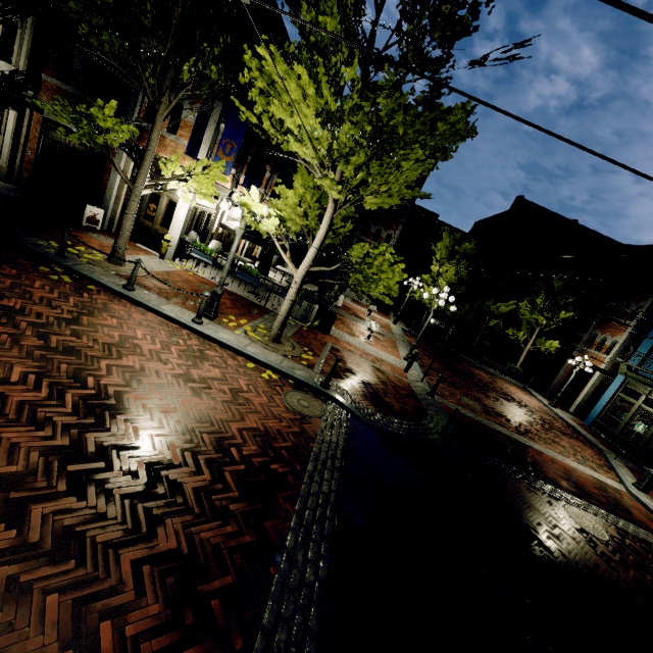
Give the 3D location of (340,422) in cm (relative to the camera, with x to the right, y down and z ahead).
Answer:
(30, 213, 721)

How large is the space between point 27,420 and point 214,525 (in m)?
2.62

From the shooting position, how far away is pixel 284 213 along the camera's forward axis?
8391 mm

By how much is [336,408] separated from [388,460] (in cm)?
170

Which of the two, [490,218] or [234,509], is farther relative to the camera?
[490,218]

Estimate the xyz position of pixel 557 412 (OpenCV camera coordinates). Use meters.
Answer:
(13.57, 5.06, 19.17)

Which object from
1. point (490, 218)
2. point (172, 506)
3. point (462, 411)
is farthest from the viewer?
point (490, 218)

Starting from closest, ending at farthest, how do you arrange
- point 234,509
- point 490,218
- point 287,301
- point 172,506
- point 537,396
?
1. point 172,506
2. point 234,509
3. point 287,301
4. point 537,396
5. point 490,218

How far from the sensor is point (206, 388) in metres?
6.22

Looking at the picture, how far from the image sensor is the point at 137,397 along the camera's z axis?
5.16 meters

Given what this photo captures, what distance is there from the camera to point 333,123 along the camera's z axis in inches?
235

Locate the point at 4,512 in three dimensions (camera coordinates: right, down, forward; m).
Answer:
(-2.96, 1.71, 3.00)

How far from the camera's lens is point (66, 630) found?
97.9 inches

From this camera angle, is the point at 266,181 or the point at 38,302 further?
the point at 266,181

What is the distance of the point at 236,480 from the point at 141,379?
2550 mm

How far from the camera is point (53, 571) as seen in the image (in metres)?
2.76

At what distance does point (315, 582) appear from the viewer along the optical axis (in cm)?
366

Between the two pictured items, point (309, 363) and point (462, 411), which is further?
point (462, 411)

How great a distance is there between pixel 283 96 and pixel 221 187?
778cm

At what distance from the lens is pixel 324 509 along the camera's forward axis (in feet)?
15.4

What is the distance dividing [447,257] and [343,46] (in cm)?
1786

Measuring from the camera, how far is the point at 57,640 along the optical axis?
2.42 meters

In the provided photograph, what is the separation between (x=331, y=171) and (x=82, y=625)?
280 inches
